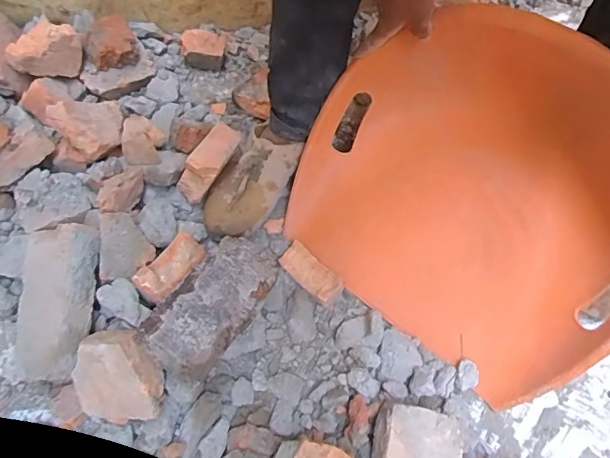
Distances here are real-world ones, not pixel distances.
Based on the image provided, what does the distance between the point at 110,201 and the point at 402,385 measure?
437mm

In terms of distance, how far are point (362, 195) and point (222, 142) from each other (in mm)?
208

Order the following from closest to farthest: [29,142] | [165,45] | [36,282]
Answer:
[36,282], [29,142], [165,45]

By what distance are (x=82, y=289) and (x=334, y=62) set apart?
1.401 feet

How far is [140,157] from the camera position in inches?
26.18

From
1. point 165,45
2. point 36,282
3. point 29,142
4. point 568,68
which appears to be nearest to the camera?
point 568,68

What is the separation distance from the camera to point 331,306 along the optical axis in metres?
0.649

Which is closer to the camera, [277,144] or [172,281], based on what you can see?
[172,281]

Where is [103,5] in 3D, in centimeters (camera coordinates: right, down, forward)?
(-33.1, -36.7, 79.1)

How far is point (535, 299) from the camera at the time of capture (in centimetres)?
59.5

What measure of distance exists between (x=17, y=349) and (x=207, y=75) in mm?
529

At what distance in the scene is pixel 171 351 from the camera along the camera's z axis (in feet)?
1.616

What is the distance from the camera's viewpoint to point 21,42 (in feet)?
2.335

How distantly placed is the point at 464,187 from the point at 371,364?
261 mm

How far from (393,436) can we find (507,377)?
0.175 metres

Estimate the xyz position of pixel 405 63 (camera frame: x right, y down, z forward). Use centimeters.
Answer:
(13.4, -22.0, 64.1)

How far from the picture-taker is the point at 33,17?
772mm

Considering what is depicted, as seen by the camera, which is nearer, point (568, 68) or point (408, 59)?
point (568, 68)

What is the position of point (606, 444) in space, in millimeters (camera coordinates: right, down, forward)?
(377, 270, 603)

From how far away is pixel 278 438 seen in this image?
0.560m

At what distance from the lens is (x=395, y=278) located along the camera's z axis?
65.7 cm

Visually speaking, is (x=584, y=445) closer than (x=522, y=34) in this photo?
No

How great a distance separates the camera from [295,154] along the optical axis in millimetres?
699
